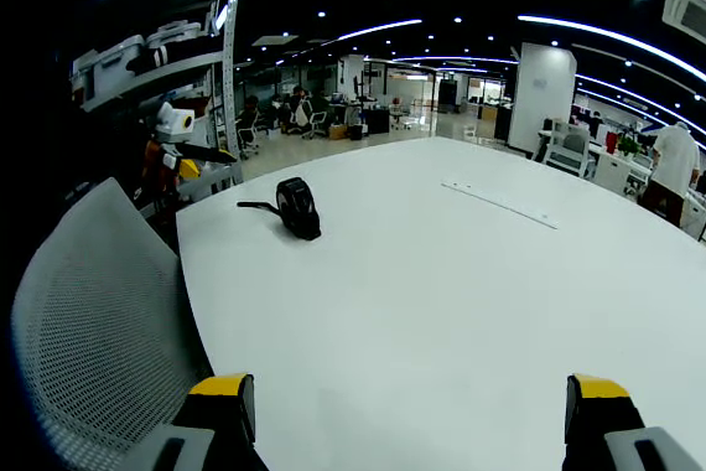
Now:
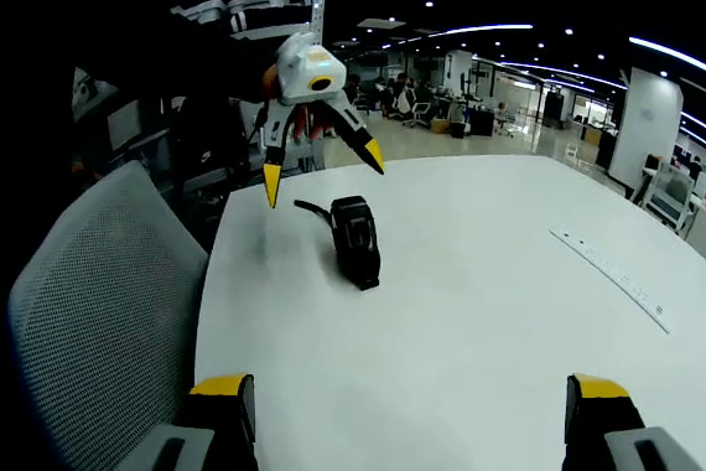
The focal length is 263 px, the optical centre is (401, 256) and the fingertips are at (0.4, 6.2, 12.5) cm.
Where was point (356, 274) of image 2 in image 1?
[304, 231]
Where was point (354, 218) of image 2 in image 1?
[298, 189]
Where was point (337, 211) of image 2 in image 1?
[284, 188]
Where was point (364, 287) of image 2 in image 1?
[310, 238]
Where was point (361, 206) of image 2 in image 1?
[300, 182]
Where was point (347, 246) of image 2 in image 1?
[295, 211]
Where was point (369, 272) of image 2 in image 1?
[313, 227]
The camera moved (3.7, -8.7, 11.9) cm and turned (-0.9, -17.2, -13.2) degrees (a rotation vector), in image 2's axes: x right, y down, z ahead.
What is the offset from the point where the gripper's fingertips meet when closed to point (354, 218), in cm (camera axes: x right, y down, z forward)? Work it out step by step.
In image 1: (298, 189)
Lens distortion: too large to triangulate
Estimated depth ≈ 28.8 cm
Right of the camera = (x - centre x) * depth / focal length = (354 - 401) * 28.8 / 263 = -5.1 cm
Down from the camera = (y - centre y) * depth / focal length = (218 - 256) * 28.8 / 263 = -4.2 cm
From the fingertips = (right, down, depth) - fingertips = (-5.1, -4.2, 28.8) - (0.4, 6.2, 12.5) = (-5.5, -10.4, 16.3) cm
Between the fingers? no
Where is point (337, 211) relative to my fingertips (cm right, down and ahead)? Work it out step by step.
In image 1: (284, 188)
Lens distortion: too large to triangulate
Estimated depth ≈ 29.4 cm
Right of the camera ≈ -7.4 cm
Down from the camera ≈ -5.2 cm
From the fingertips = (right, down, depth) - fingertips = (-7.4, -5.2, 29.4) - (0.4, 6.2, 12.5) = (-7.8, -11.4, 16.9) cm
Between the fingers? no
